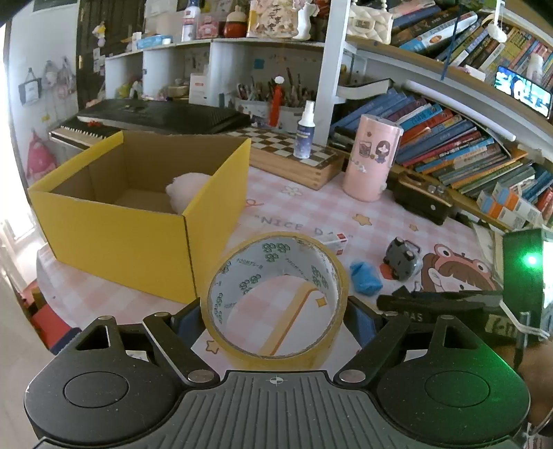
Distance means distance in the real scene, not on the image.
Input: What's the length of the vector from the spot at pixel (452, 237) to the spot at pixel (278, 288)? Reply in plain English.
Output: The direct distance between the spot at pixel (452, 237) and the spot at pixel (278, 288) works out to 37.9 cm.
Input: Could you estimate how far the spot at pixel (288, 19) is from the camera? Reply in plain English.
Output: In this image, the depth of the spot at pixel (288, 19) is roughly 43.0 cm.
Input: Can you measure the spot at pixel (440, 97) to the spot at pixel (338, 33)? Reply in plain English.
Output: The spot at pixel (338, 33) lies at a distance from the spot at pixel (440, 97) of about 26.2 cm.
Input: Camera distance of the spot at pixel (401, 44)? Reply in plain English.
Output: The depth of the spot at pixel (401, 44) is 40.7 cm.
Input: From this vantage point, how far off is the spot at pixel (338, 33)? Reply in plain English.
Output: From where the picture was taken, the spot at pixel (338, 33) is about 41.3 cm away.
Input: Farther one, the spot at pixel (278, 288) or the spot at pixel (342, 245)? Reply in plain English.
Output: Between the spot at pixel (342, 245) and the spot at pixel (278, 288), the one that lies farther from the camera is the spot at pixel (342, 245).
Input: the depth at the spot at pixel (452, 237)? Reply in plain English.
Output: The distance between the camera and the spot at pixel (452, 237) comes out to 43.0 cm.
